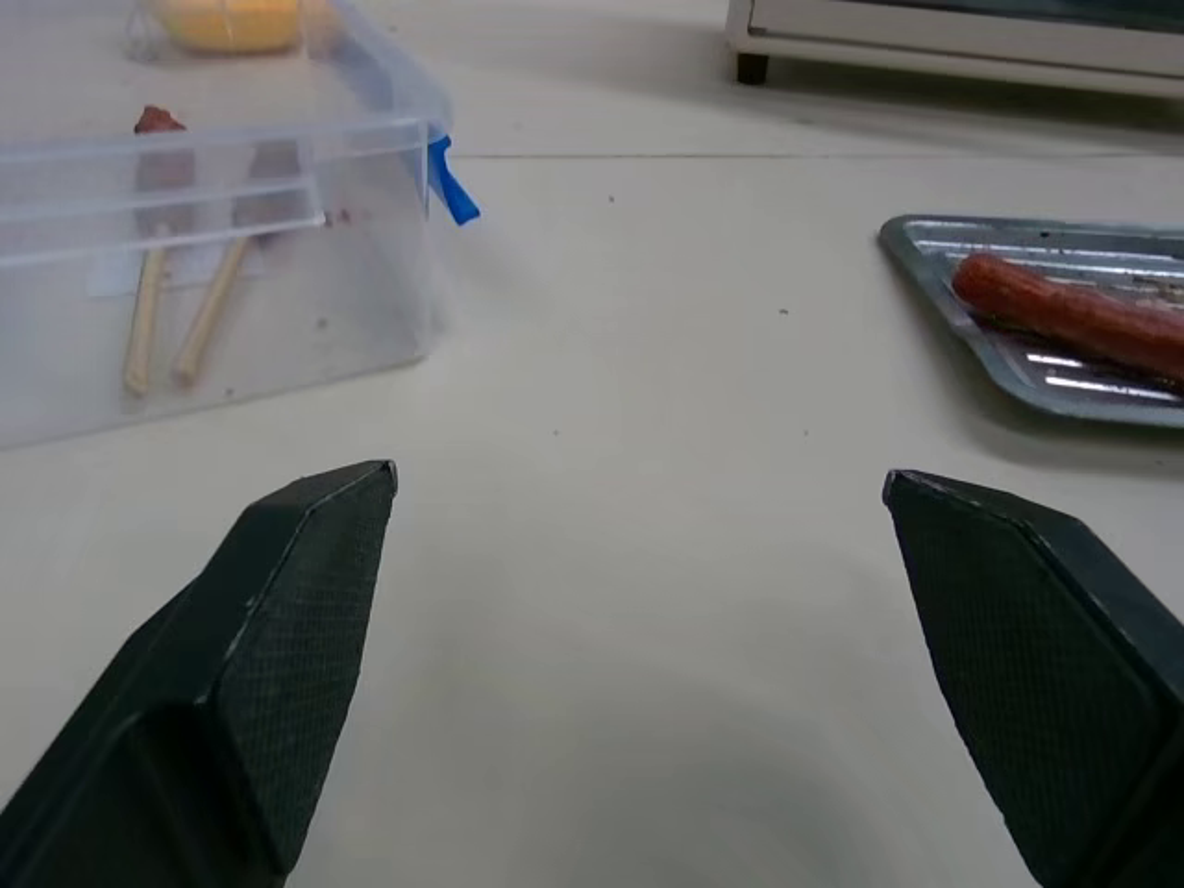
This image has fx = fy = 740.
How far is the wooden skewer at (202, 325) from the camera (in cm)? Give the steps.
True span ≈ 3.9 cm
Edge pixels: (180, 384), (237, 239)
Span in pixels = √((237 - 180)² + (384 - 239)²) = 156 px
Distance from the camera = focal length · true span / span in pixels = 740 · 3.9 / 156 = 18.5 cm
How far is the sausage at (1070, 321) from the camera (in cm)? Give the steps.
True span ≈ 1.5 cm
Edge pixels: (1064, 341), (1082, 288)
Span in pixels = √((1082 - 1064)² + (341 - 288)²) = 56 px
Distance from the camera = focal length · true span / span in pixels = 740 · 1.5 / 56 = 19.8 cm
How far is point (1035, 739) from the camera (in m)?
0.07
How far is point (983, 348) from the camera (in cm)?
20.1
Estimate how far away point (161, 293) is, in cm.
17.1
